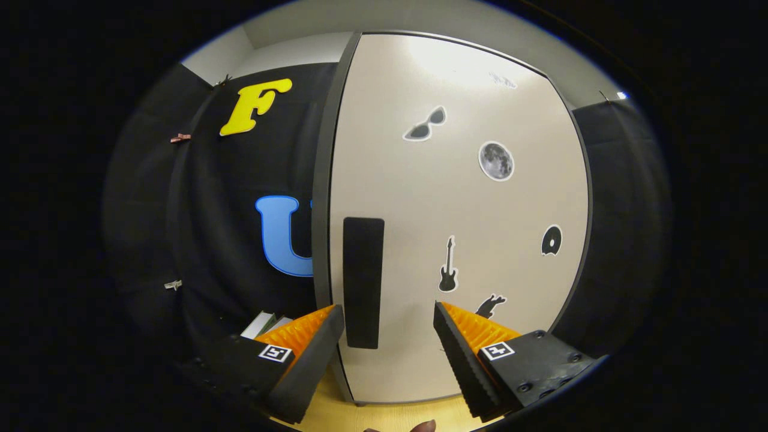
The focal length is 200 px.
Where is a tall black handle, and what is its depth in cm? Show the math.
Position in the image: (363, 282)
Opposite edges: (342, 282), (381, 284)
Size in pixels = √((381 - 342)² + (284 - 282)²) = 39 px
Actual size ≈ 3.5 cm
Depth = focal length × actual size / size in pixels = 200 × 3.5 / 39 = 17.9 cm
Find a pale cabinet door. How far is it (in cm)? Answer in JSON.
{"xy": [462, 240], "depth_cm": 17.4}
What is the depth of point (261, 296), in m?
0.559
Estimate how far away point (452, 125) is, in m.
0.163
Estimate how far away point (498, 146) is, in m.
0.167
